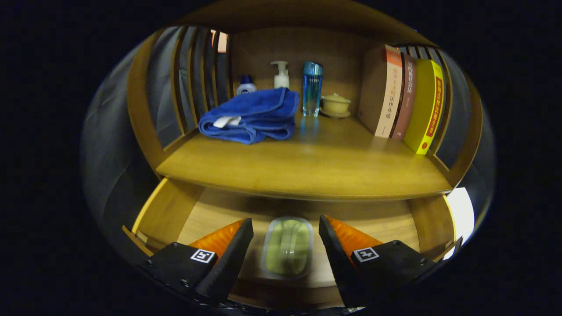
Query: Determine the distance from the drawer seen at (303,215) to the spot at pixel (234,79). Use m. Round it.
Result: ~0.50m
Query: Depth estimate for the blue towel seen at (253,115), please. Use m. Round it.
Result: ~0.23m
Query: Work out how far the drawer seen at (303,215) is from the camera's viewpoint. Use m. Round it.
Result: ~0.24m
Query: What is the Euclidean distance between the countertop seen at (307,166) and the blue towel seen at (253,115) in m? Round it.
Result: ~0.14m
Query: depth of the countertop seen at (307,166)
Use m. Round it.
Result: ~0.19m
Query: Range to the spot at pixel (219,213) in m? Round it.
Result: ~0.25m
